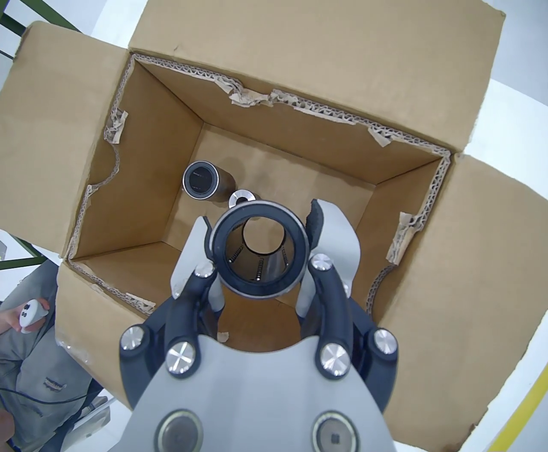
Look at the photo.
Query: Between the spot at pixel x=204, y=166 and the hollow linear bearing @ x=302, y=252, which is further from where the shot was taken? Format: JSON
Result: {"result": "spot at pixel x=204, y=166"}
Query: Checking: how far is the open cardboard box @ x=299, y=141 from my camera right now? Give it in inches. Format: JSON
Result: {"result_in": 9.5}
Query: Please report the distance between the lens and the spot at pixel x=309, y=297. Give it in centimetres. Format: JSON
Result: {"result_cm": 8.4}
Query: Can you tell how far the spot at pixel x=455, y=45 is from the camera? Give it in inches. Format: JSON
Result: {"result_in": 5.1}
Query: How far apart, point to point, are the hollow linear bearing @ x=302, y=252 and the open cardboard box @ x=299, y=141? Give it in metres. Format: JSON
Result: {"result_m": 0.186}
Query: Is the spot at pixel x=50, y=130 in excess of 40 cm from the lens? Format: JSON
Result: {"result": false}
